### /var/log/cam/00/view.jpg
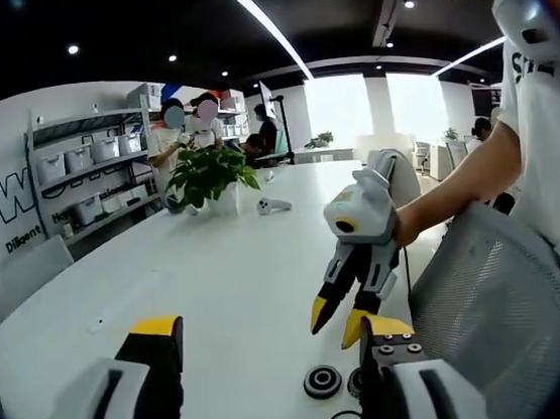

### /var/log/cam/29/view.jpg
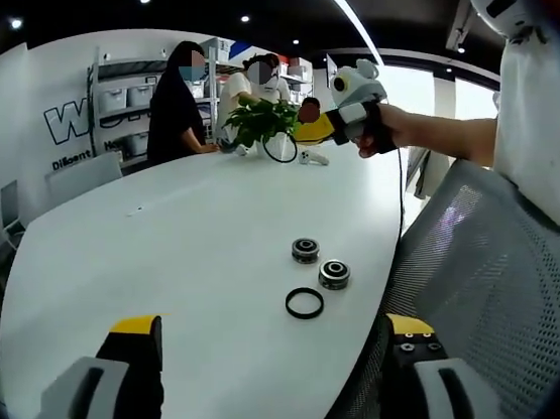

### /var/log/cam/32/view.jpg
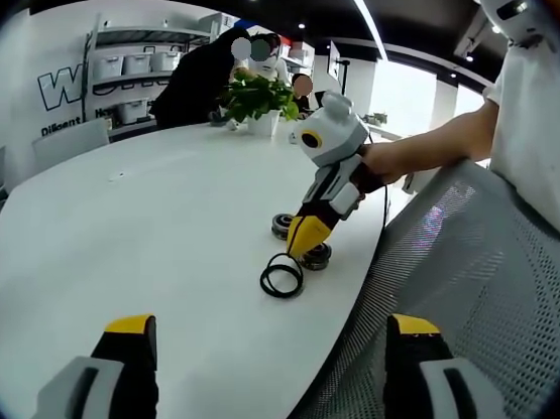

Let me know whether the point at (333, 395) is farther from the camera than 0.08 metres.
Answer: Yes
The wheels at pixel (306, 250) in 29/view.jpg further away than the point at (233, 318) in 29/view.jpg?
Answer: Yes
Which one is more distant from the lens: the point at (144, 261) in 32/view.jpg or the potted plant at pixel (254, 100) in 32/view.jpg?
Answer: The potted plant at pixel (254, 100) in 32/view.jpg
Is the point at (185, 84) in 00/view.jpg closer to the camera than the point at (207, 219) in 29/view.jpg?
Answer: No
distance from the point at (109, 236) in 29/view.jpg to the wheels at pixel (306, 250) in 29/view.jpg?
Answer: 0.431 metres
